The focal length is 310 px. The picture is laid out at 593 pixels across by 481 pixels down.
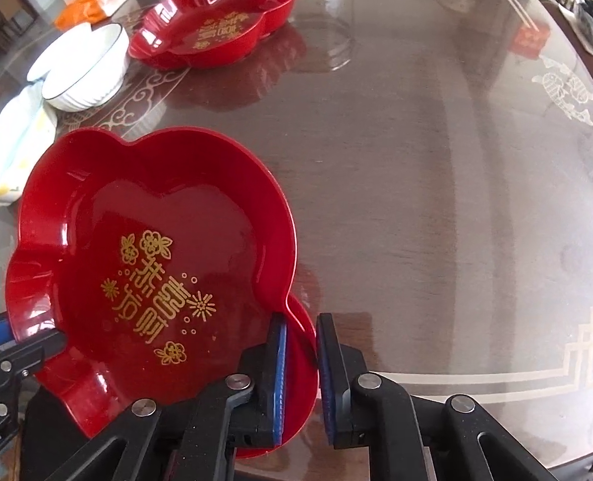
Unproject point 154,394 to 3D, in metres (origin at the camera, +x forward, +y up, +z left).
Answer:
(0.150, -0.091, 0.083)

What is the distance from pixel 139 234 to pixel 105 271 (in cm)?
3.3

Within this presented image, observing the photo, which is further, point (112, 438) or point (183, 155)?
point (183, 155)

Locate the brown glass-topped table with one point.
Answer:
(447,162)

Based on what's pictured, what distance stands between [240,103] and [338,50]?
0.340 feet

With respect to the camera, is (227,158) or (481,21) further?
(481,21)

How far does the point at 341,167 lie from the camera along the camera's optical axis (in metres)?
0.202

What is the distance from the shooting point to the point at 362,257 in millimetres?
183

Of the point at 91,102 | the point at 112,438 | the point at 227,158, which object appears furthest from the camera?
the point at 91,102

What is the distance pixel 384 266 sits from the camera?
17.9cm

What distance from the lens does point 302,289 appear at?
0.182 metres

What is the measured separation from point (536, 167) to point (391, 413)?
9.02 inches

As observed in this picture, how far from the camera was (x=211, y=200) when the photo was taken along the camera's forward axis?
0.151 metres

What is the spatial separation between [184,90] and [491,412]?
354 mm

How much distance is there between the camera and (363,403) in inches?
2.79

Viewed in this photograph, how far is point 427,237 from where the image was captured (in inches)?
7.11

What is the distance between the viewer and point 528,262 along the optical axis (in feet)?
0.541

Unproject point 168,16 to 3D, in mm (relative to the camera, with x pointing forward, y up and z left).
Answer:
(264, 263, 149)
